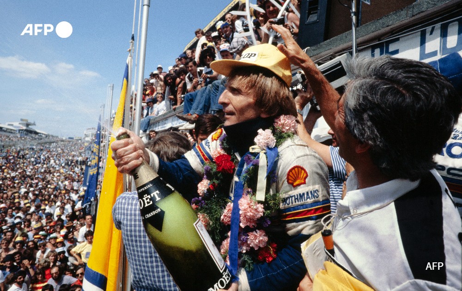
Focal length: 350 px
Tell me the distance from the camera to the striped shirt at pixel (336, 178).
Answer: 1362 mm
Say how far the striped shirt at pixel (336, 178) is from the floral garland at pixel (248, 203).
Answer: 492 mm
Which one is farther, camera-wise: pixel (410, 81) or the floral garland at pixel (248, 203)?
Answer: the floral garland at pixel (248, 203)
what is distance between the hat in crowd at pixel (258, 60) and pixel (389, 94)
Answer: 541 mm
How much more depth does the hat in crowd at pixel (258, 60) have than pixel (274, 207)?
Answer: 153 mm
